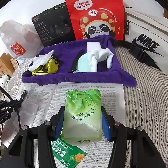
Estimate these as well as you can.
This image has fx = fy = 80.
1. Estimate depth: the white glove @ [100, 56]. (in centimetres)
19.8
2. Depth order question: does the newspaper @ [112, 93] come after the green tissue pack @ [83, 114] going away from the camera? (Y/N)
Y
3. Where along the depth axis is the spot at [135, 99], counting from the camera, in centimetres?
16.1
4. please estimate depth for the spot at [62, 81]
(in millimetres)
216
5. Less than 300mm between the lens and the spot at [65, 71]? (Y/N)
Y
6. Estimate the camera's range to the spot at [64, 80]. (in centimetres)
21.5
